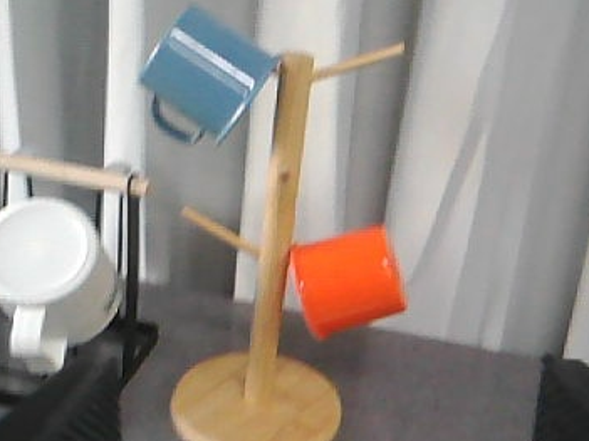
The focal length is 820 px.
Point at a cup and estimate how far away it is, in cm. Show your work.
Location: (42, 264)
Endpoints: (16, 204), (76, 342)
Size in the image = √((76 − 16)² + (342 − 204)²) = 150 px
True size ≈ 10.6 cm
Distance from the camera = focal length × true size ÷ size in the image = 820 × 10.6 ÷ 150 = 57.9 cm
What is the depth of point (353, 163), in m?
0.75
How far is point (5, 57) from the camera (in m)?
0.75
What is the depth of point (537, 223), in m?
0.74
